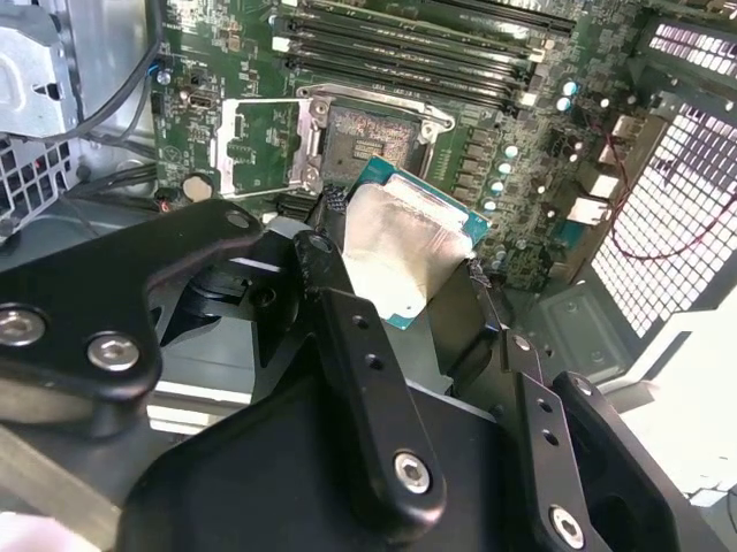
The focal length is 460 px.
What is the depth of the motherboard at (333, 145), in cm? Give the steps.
Physical size ≈ 30.7 cm
Opposite edges: (157, 145), (625, 145)
Size in the image = 625 - 157 = 468 px
Distance = focal length × physical size / size in the image = 460 × 30.7 / 468 = 30.2 cm
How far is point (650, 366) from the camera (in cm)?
23.5
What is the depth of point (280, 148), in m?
0.309
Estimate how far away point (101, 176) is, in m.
0.341
